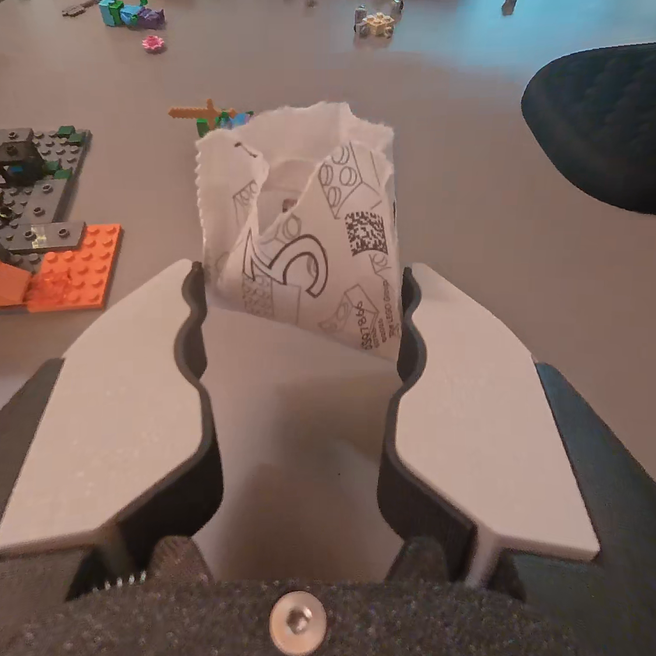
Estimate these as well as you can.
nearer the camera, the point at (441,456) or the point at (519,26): the point at (441,456)
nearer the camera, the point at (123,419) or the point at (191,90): the point at (123,419)
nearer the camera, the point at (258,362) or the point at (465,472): the point at (465,472)
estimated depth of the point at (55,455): 70 millimetres
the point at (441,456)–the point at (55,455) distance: 58 millimetres
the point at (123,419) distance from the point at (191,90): 277 millimetres
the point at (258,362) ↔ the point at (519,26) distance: 318 millimetres
